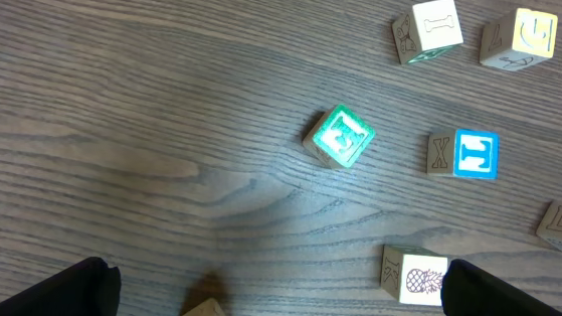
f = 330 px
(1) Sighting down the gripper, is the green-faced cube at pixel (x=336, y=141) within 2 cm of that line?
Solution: No.
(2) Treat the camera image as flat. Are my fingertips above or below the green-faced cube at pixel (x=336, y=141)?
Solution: Below.
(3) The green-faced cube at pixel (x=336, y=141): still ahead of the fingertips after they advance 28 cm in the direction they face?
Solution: No.
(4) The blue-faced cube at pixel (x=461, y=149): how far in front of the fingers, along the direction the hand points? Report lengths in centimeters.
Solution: 12.1 cm.
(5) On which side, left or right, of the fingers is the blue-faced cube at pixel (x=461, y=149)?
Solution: Right.
